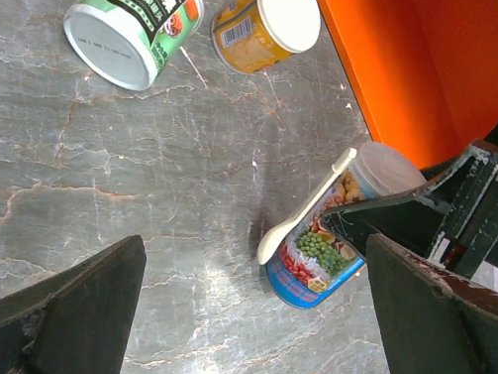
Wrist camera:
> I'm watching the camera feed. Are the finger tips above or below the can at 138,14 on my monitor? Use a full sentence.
The finger tips appear below the can at 138,14 in the shot.
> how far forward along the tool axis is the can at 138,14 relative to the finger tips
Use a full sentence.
The axial distance from the jaws to the can at 138,14 is 147 millimetres.
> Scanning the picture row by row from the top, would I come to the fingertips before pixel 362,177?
No.
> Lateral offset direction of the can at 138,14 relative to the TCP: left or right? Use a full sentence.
The side of the gripper that the can at 138,14 is on is the left.
